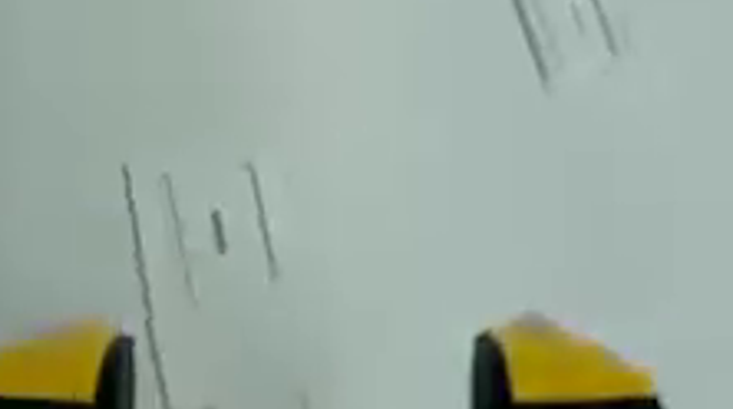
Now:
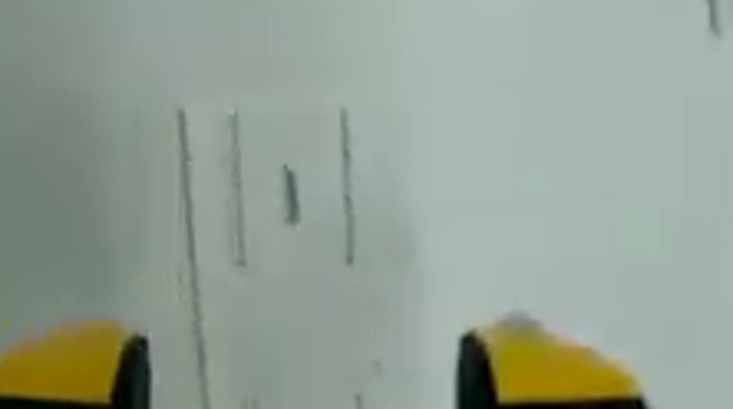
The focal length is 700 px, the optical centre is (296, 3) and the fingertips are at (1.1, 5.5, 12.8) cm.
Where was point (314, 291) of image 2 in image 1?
[248, 313]
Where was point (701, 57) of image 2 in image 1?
[537, 104]
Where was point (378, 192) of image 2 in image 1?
[291, 228]
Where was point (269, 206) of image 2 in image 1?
[202, 241]
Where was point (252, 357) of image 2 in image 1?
[204, 373]
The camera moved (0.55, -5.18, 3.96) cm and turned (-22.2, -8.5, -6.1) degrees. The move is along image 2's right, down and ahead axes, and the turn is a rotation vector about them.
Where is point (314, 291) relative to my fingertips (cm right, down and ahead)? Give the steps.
Same point in image 1: (248, 313)
Lens distortion: large, but it mostly cancels out here
Without the rotation = (248, 313) rotated by (22.2, 8.5, 6.1) degrees = (337, 23)
Shift in y = 23 - 291 = -268 px
Pixels from centre = 23 - 3 = 20 px
Depth = (focal length · move down - pixels from centre · move ahead) / shift = (700 · (-5.18) - 20 · 3.96) / (-268) = (-3626 - 79.2) / (-268) = -3705.2 / (-268) = 13.8 cm
Right of the camera ≈ 0.4 cm
Down from the camera ≈ 6.0 cm
From the fingertips = (right, down, depth) - fingertips = (0.4, 6.0, 13.8) - (1.1, 5.5, 12.8) = (-0.7, 0.5, 1.0) cm
Would the fingertips close on that exact spot? maybe
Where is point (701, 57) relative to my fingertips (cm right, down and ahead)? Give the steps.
Same point in image 1: (537, 104)
Lens distortion: large, but it mostly cancels out here
Without the rotation = (537, 104) rotated by (22.2, 8.5, 6.1) degrees = (667, -140)
Shift in y = -140 - 57 = -197 px
Pixels from centre = -140 - 3 = -143 px
Depth = (focal length · move down - pixels from centre · move ahead) / shift = (700 · (-5.18) - (-143) · 3.96) / (-197) = (-3626 - (-566.28)) / (-197) = -3059.72 / (-197) = 15.5 cm
Right of the camera ≈ 10.2 cm
Down from the camera ≈ 1.4 cm
From the fingertips = (right, down, depth) - fingertips = (10.2, 1.4, 15.5) - (1.1, 5.5, 12.8) = (9.1, -4.1, 2.7) cm
Would the fingertips close on that exact spot? no
